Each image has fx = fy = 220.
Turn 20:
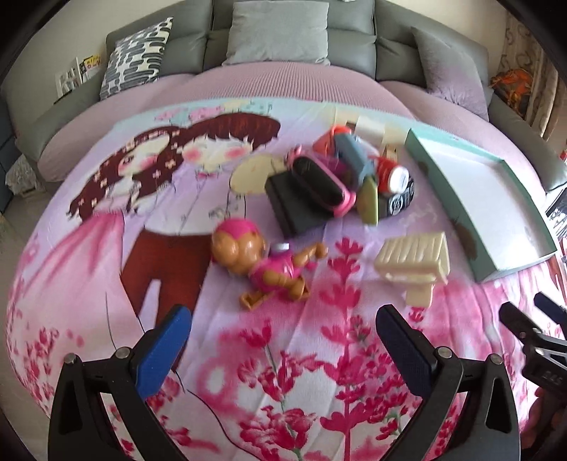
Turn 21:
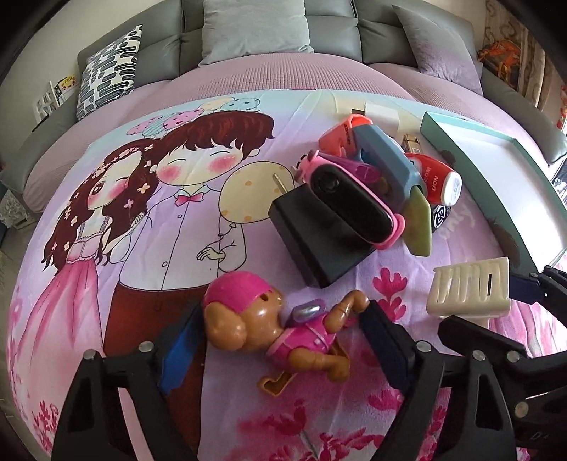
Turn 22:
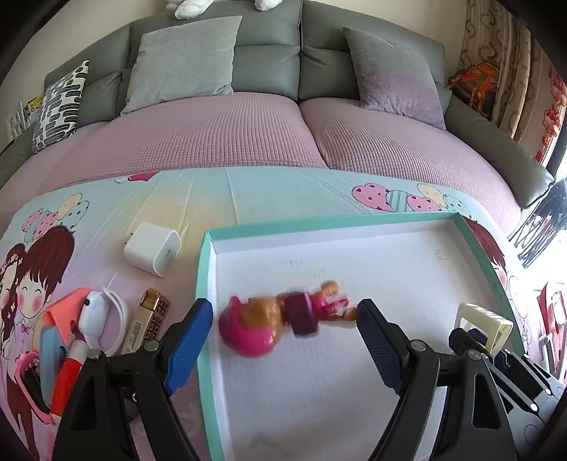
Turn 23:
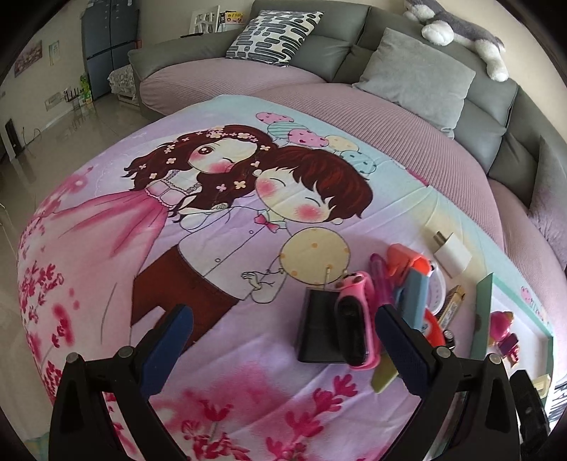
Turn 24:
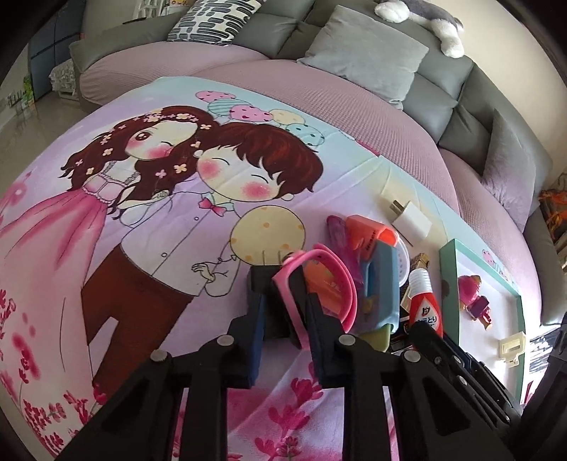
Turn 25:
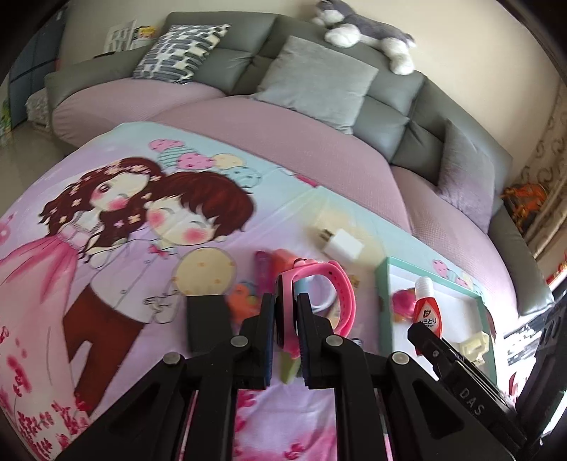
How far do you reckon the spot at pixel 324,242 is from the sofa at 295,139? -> Estimated: 349 millimeters.
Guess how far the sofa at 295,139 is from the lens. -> I'd estimate 518 millimeters.
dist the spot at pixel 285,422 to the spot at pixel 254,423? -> It comes to 27 millimeters.
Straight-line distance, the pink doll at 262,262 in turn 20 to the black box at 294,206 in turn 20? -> Roughly 49 millimeters in a straight line.
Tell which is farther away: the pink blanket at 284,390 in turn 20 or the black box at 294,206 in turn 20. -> The black box is deeper.
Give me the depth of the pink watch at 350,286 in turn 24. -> I'd estimate 129 millimeters.
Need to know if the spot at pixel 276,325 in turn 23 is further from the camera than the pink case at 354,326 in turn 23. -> Yes.
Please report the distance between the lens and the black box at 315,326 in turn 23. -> Close to 134 millimeters.
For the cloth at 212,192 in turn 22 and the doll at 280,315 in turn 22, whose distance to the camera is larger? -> Farther: the cloth
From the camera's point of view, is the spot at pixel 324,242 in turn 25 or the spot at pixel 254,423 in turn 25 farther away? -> The spot at pixel 324,242 in turn 25, it's more distant.
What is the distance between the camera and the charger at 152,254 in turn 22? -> Depth: 161 millimeters.
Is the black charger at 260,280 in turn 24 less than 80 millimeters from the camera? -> No.
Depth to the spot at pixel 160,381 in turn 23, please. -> Around 64 millimeters.
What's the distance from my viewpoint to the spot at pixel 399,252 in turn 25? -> I'd say 345 millimeters.
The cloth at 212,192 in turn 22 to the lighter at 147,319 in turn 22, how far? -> roughly 164 millimeters
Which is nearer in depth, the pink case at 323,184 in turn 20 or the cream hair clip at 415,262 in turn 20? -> That's the cream hair clip.
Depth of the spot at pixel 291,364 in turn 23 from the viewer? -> Depth: 145 millimeters.
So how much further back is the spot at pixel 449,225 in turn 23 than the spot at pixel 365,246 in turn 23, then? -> The spot at pixel 449,225 in turn 23 is farther by 42 millimeters.
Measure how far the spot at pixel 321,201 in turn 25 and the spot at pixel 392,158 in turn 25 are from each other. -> I'd say 732 millimeters.
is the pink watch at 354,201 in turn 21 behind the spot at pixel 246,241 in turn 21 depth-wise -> No.
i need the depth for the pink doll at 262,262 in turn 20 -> Around 140 millimeters.
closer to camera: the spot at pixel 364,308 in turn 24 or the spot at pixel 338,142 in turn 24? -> That's the spot at pixel 364,308 in turn 24.
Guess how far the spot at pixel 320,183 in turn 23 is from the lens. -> 250 millimeters, roughly.
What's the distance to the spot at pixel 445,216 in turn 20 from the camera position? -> I'd estimate 199 millimeters.
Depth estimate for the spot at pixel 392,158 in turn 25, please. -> The spot at pixel 392,158 in turn 25 sits about 852 millimeters away.
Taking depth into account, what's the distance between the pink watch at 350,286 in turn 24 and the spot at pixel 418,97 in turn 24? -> About 909 millimeters apart.
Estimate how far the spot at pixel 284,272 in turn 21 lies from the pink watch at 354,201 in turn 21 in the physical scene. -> I'd say 62 millimeters.
